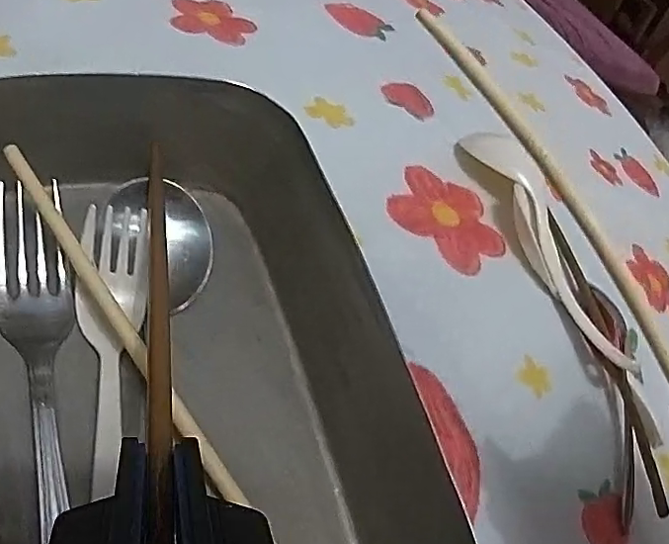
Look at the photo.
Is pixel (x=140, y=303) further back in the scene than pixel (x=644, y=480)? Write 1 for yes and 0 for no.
0
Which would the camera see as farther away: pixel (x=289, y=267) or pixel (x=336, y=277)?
Pixel (x=289, y=267)
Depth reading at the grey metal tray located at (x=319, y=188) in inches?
Approximately 7.9 inches
